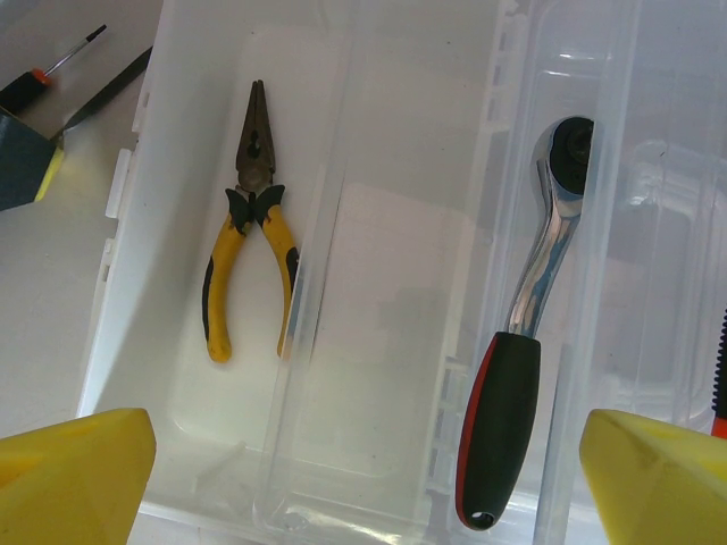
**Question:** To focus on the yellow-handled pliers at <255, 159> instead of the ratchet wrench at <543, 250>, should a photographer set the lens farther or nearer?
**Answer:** Farther.

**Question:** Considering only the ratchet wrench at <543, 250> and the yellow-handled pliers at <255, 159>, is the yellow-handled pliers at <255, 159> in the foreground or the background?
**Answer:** The background.

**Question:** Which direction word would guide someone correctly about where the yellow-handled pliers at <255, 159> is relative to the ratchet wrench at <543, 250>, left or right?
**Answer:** Left.

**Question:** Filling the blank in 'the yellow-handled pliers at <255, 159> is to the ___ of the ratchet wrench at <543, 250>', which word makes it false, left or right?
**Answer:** Right.

